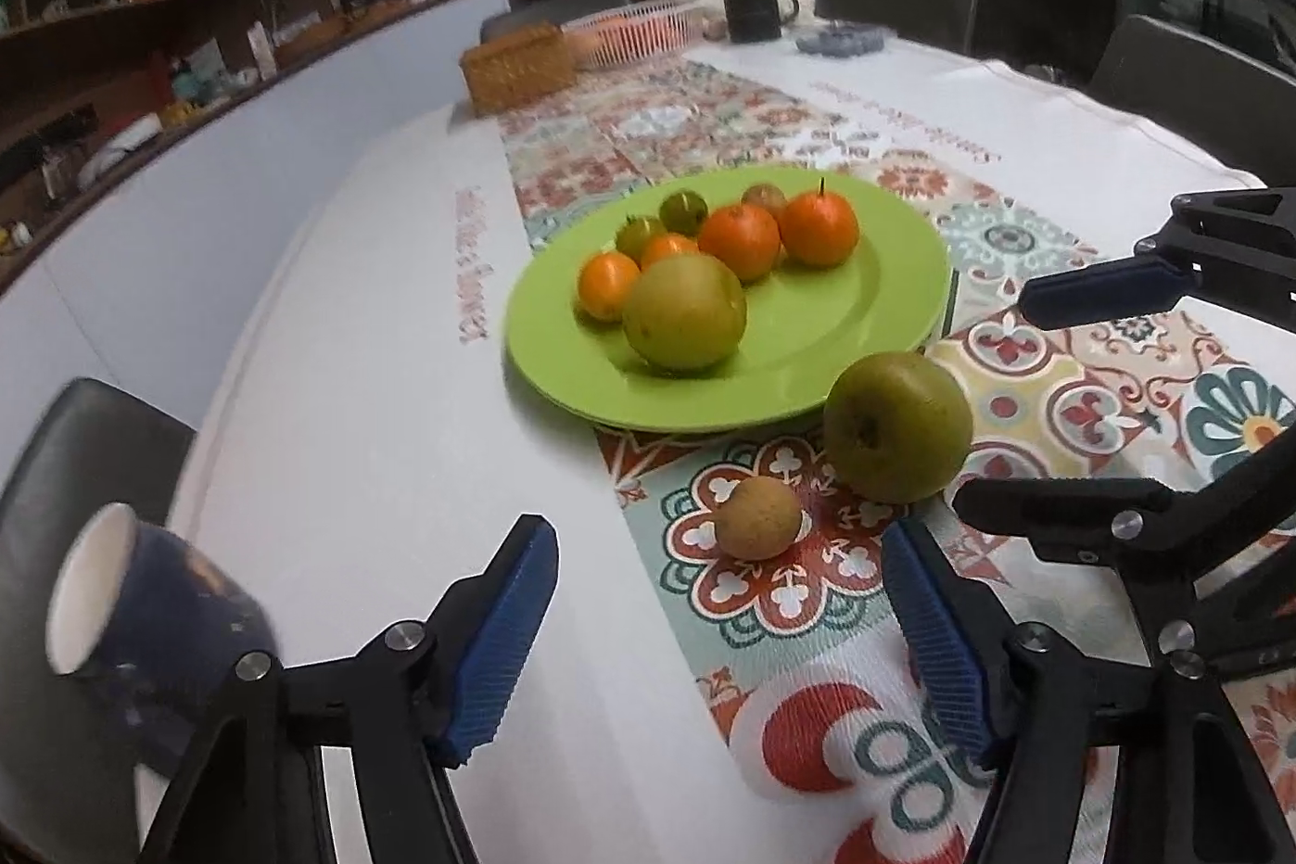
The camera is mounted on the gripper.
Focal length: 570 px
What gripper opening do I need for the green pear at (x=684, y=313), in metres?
0.050

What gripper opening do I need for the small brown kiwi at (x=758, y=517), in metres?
0.027

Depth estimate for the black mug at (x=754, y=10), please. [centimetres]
74.4

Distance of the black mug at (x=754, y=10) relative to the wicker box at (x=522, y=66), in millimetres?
358

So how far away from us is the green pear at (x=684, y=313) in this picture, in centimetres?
21.3

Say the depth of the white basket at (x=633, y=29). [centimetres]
74.3

